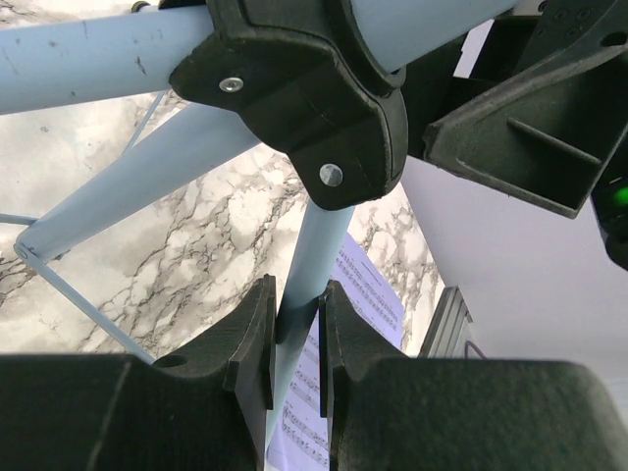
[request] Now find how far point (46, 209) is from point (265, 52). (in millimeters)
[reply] 237 millimeters
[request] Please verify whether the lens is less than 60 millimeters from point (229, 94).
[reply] no
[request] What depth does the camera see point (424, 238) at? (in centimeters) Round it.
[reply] 74 centimeters
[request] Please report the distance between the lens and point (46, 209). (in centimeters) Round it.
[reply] 24 centimeters
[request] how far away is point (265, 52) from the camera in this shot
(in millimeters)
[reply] 75 millimeters
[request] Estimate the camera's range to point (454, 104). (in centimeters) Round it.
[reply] 21 centimeters
